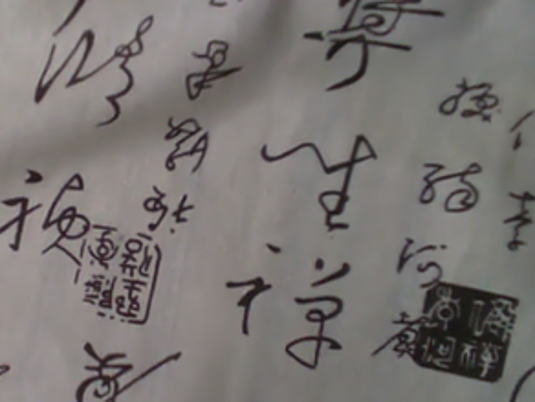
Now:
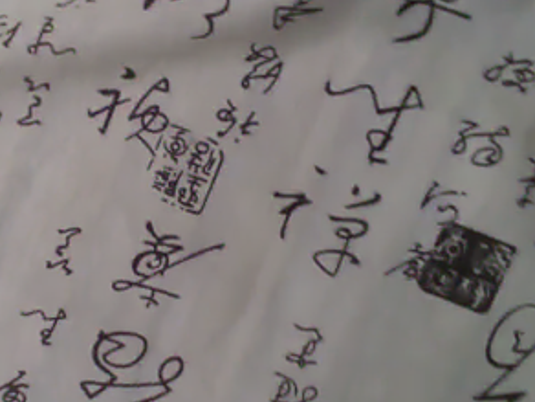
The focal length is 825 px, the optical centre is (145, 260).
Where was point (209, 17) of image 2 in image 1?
[113, 98]
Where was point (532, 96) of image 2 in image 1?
[497, 123]
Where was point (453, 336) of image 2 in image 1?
out of view
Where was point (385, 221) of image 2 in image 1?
[360, 293]
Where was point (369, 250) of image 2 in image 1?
[348, 330]
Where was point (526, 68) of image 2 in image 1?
[485, 93]
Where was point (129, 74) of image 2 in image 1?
[34, 177]
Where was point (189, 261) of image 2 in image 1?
[142, 380]
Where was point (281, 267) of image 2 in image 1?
[250, 368]
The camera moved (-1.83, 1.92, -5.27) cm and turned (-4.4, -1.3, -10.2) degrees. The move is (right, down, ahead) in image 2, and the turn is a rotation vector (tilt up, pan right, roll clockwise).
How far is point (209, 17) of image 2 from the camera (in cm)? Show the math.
Same point in image 1: (113, 98)
Lens distortion: small
With the camera's turn undone = (113, 98) rotated by (4.4, 1.3, 10.2) degrees = (167, 30)
Parallax in x = 167 - 209 = -42 px
Pixels from centre = 167 - 145 = 22 px
Depth = (focal length * move right - pixels from centre * move ahead) / parallax = (825 * (-1.83) - 22 * (-5.27)) / (-42) = (-1509.75 - (-115.94)) / (-42) = -1393.81 / (-42) = 33.2 cm
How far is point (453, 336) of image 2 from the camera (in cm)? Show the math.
Same point in image 1: out of view, so can't triangulate
Estimated depth: about 34.3 cm
